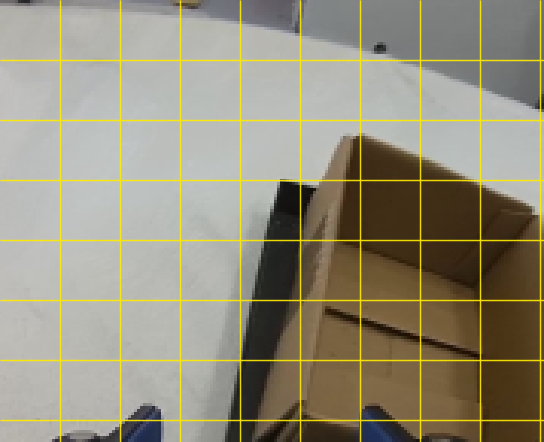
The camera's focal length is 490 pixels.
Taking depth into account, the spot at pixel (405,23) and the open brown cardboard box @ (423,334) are 1503 millimetres apart.
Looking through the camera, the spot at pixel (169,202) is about 386 millimetres away.
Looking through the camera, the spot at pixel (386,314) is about 330 millimetres away.
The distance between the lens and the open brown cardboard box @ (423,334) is 324 millimetres.
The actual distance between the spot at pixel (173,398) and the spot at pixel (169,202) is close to 168 millimetres.
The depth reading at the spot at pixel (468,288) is 364 millimetres.
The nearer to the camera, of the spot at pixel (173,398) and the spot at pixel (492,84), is the spot at pixel (173,398).
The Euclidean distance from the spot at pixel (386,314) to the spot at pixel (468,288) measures 85 millimetres.
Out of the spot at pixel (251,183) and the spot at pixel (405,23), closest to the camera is the spot at pixel (251,183).
